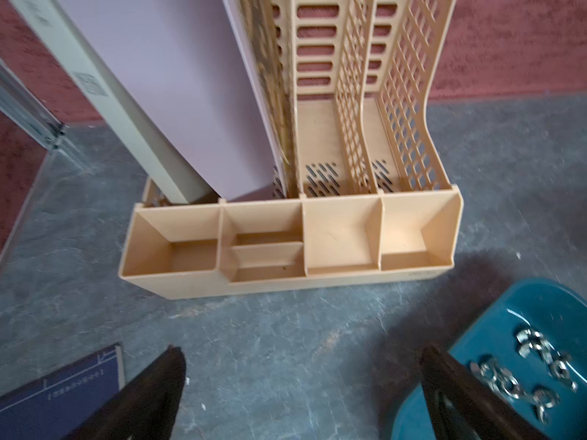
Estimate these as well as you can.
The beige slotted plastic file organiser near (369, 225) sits 212mm from the gripper's fingertips.
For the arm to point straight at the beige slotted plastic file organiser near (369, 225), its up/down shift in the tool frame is 49mm down.
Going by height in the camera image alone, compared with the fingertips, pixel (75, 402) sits lower.
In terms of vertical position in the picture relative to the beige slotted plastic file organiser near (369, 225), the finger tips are further down.
